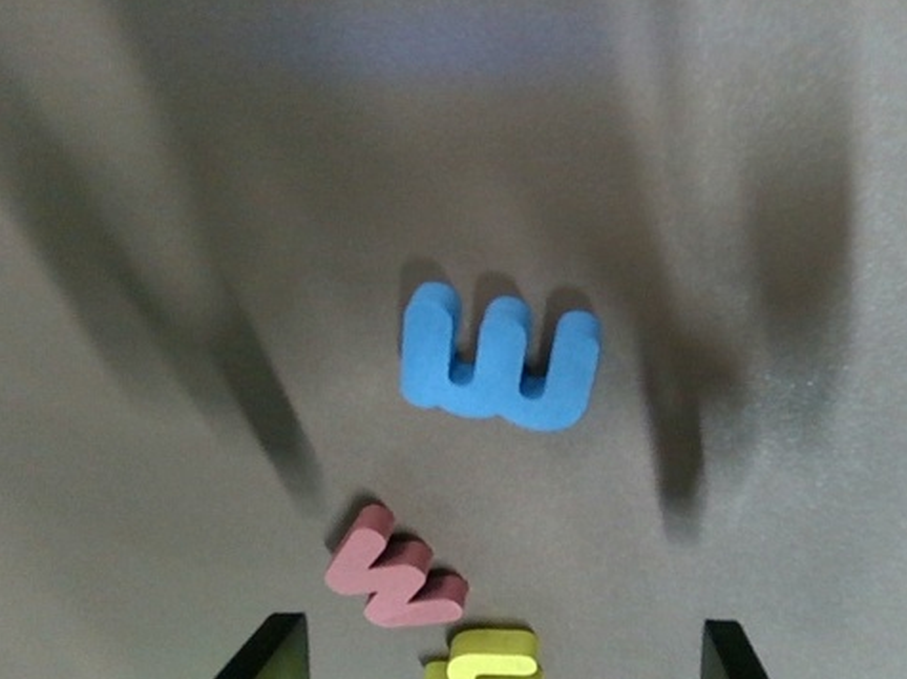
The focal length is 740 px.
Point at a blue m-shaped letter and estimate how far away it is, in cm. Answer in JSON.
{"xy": [489, 388], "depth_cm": 14.2}
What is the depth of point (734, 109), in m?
0.117
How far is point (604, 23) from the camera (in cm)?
11.2
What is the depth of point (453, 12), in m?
0.113
